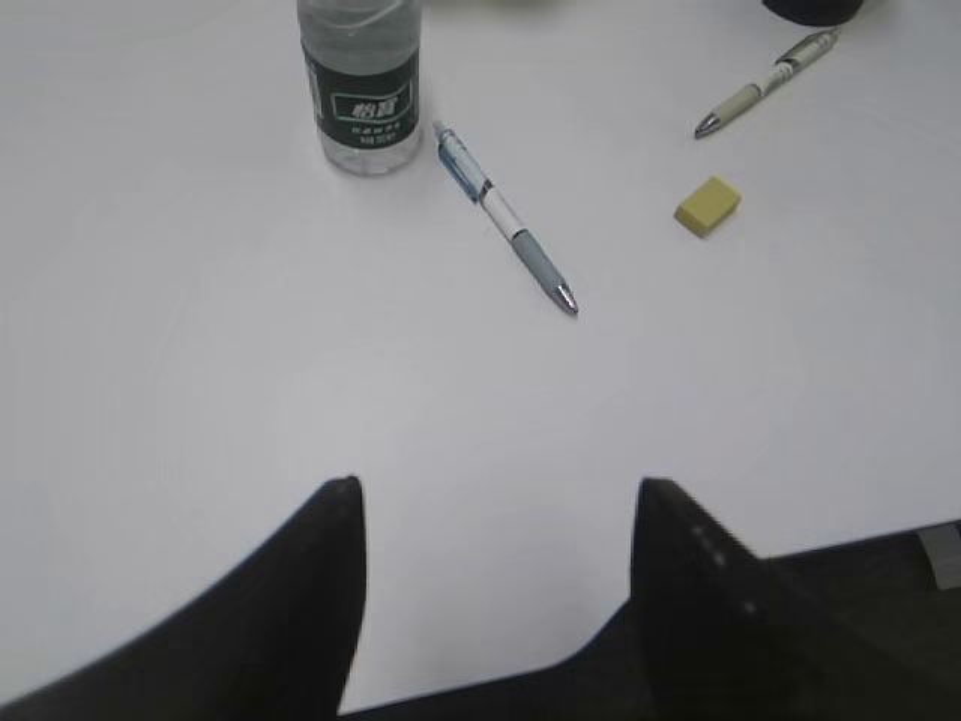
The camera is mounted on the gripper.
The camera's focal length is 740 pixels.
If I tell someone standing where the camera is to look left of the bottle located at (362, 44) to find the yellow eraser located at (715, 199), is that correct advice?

no

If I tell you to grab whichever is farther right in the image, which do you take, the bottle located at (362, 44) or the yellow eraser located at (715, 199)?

the yellow eraser

